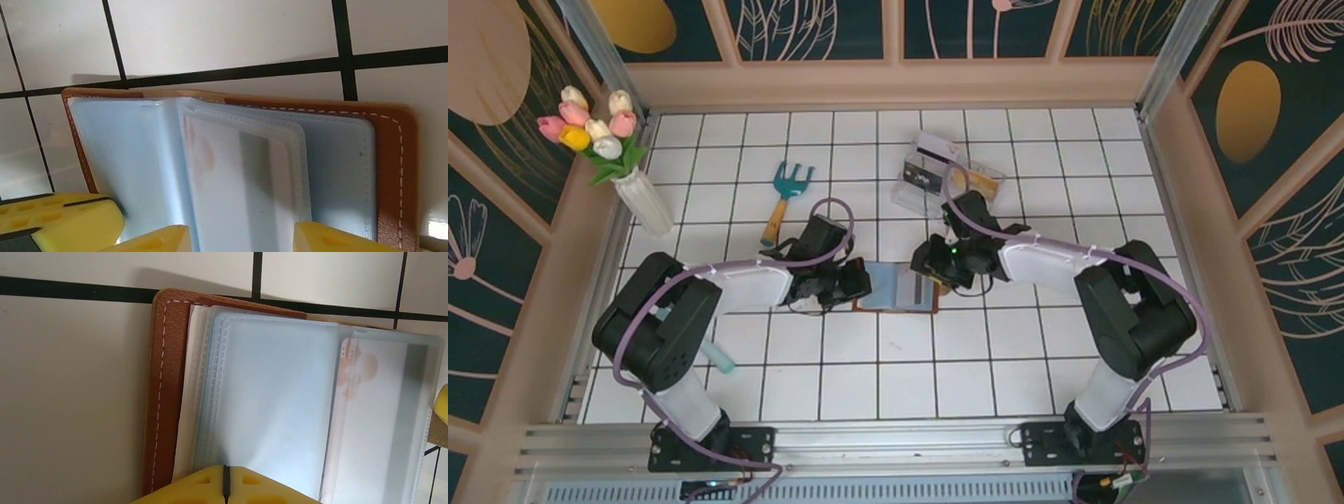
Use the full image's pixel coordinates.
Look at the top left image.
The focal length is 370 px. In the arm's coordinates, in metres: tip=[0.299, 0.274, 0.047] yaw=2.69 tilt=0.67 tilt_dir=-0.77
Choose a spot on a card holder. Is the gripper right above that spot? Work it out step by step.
Card holder: pixel (393, 159)
Where the gripper would land: (280, 210)
Gap right in the image ≈ 0.028 m
Gap up in the image ≈ 0.019 m
Image right, in the arm's axes = (cos(yaw), sin(yaw)) = (cos(2.69), sin(2.69)) = (-0.900, 0.436)
Image up, in the arm's axes = (-sin(yaw), cos(yaw)) = (-0.436, -0.900)
Move = gap right * image right + gap up * image up = 0.028 * (-0.900, 0.436) + 0.019 * (-0.436, -0.900) = (-0.033, -0.005) m
Target = tip + move = (0.299, 0.274) + (-0.033, -0.005) = (0.266, 0.269) m
Distance to move = sqrt((-0.033)^2 + (-0.005)^2) = 0.033 m
Lined up (within 0.02 m)? 0.033 >= 0.02, so no
